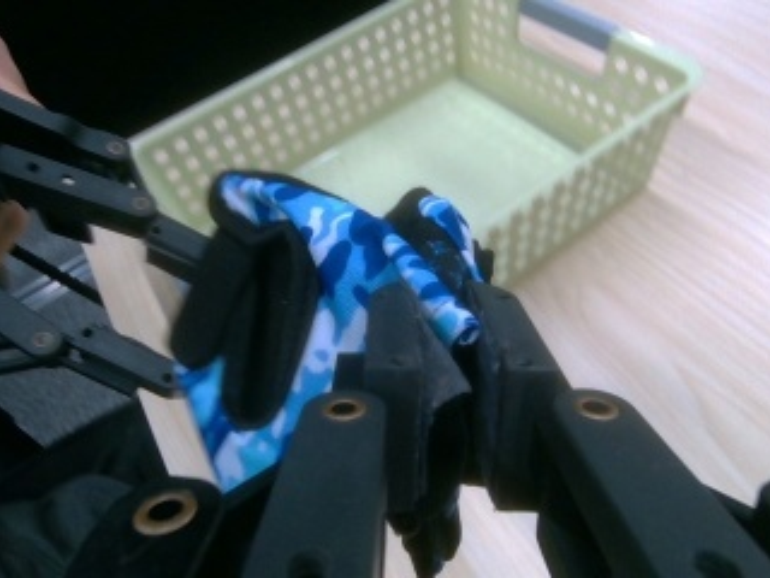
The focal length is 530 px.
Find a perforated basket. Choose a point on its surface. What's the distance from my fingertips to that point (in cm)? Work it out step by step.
Where the fingertips would meet: pixel (430, 319), depth ≈ 11.2 cm
Perforated basket: pixel (602, 169), depth ≈ 28.6 cm
Forward = object depth − fingertip depth = 28.6 − 11.2 = 17.4 cm
Right of the fingertips ≈ 10.9 cm
Down from the fingertips ≈ -7.2 cm
Total distance = √(forward² + right² + down²) = √(17.4² + 10.9² + (-7.2)²) = 21.8 cm
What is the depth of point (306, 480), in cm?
5.2
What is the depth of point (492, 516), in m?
0.25
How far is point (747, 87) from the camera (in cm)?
38.4
